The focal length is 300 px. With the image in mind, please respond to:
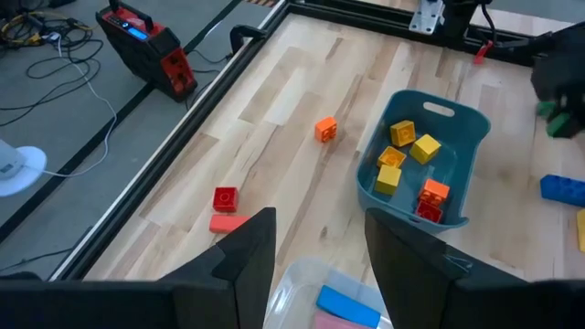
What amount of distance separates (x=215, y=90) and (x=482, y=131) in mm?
456

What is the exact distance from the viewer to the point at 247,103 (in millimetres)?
560

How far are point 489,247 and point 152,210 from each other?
1.609 feet

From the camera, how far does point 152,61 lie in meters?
1.54

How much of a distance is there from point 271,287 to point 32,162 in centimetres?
178.9

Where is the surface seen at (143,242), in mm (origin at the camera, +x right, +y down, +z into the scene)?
(-219, 109, 426)

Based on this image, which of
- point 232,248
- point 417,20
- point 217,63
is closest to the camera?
point 232,248

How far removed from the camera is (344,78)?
1.930ft

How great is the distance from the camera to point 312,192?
0.46 metres

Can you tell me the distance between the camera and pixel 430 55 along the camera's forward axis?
2.012 ft

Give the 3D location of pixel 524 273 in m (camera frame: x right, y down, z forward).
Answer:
(0.299, 0.139, 0.383)

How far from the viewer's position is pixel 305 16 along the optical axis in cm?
70.0

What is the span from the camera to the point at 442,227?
13.55 inches

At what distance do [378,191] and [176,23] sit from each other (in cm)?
229.0

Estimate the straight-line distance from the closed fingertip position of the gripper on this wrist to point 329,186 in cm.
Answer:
35.5

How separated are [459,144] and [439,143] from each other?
0.03m

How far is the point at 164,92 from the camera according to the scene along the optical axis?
1.77 m

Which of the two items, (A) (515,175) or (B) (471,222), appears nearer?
(B) (471,222)

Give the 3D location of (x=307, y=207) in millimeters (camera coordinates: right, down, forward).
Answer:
(19, 61, 446)

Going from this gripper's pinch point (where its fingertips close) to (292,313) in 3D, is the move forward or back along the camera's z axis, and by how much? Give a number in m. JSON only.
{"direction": "forward", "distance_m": 0.261}

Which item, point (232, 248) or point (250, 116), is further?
point (250, 116)

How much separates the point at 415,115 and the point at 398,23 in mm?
294

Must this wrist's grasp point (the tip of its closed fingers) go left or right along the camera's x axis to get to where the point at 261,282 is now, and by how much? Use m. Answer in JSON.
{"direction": "left", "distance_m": 0.019}

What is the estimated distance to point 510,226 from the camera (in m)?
0.42

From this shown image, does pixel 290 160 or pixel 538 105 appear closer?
pixel 290 160

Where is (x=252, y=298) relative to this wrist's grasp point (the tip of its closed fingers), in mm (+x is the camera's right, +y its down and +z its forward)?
(-20, 13, -37)

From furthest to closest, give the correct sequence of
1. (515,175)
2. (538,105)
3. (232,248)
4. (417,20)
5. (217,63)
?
(217,63), (417,20), (538,105), (515,175), (232,248)
